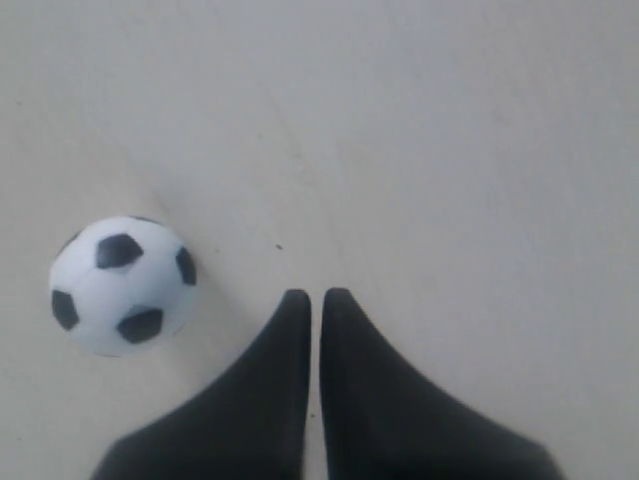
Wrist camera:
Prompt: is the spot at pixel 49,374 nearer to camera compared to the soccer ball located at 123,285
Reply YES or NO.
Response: NO.

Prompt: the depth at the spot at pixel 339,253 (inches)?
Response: About 5.6 inches.

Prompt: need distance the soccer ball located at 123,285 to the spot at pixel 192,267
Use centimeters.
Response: About 2.1 centimeters.

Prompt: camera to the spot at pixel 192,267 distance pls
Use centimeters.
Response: About 13.3 centimeters.

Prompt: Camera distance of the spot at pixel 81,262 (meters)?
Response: About 0.114 meters.

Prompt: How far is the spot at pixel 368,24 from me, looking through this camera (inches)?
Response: About 4.6 inches.

